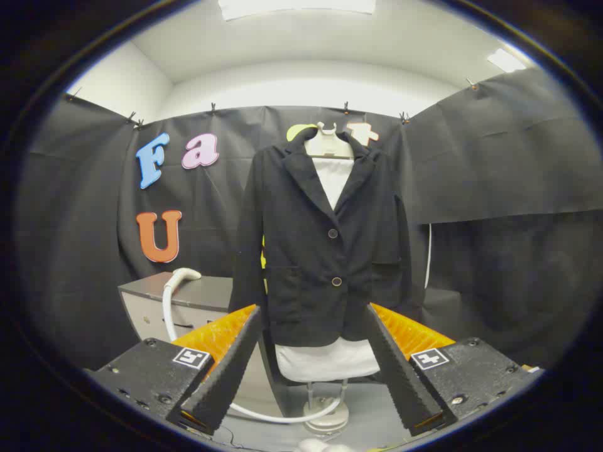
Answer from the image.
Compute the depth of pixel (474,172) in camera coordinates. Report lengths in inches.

22.3 in

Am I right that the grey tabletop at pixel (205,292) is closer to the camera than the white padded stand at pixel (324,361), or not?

no

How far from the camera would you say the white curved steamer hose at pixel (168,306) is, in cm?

42.4 cm

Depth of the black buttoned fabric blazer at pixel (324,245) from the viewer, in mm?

473 mm

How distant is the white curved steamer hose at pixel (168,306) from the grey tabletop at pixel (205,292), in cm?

16.1 cm

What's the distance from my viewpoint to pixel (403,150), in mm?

1031 mm

